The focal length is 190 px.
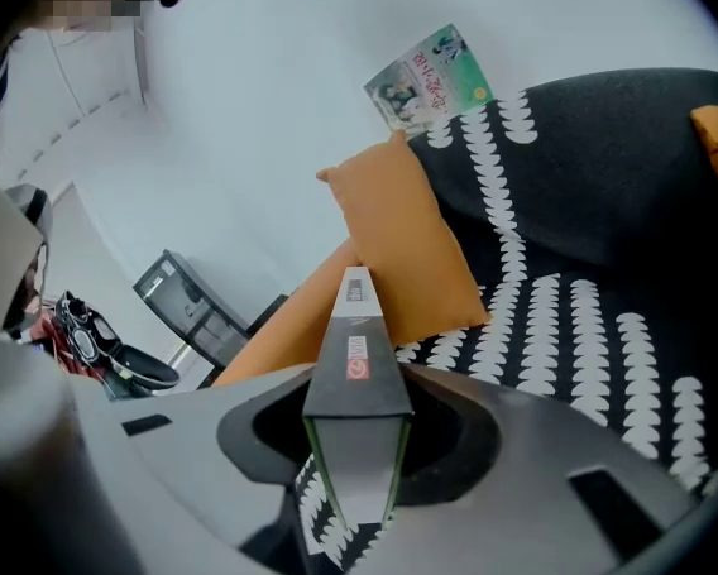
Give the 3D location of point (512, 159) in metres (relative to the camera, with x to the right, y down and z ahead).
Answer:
(0.231, -0.186, 0.204)

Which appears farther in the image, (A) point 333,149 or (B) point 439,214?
(A) point 333,149

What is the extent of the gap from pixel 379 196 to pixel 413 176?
0.208 ft

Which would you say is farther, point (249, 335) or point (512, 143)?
point (249, 335)

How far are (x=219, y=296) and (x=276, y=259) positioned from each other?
760 millimetres

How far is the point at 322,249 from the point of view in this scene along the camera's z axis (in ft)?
3.093

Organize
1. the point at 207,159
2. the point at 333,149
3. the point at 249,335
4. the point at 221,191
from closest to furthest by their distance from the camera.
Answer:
1. the point at 333,149
2. the point at 207,159
3. the point at 221,191
4. the point at 249,335

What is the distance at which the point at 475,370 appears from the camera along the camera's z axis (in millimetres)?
220

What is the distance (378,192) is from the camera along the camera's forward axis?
0.907 feet

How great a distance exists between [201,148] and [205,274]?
1.142 metres

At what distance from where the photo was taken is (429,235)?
26.5 cm

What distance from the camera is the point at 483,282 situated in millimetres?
328

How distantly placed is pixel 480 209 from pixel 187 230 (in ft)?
7.107

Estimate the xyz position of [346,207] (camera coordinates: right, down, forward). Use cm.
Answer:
(-2.0, -13.5, 30.7)

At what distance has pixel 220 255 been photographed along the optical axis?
1.621 m

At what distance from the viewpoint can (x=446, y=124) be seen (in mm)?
251

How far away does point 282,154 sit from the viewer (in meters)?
0.593

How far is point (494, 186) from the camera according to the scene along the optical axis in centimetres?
24.1

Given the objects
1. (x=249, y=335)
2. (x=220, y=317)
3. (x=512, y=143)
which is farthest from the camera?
(x=249, y=335)

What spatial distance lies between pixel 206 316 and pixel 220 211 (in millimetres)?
1032

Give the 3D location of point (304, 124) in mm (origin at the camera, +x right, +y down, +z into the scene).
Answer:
(-164, -482, 443)

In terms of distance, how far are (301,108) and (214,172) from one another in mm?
1202

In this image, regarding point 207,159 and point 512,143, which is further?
point 207,159
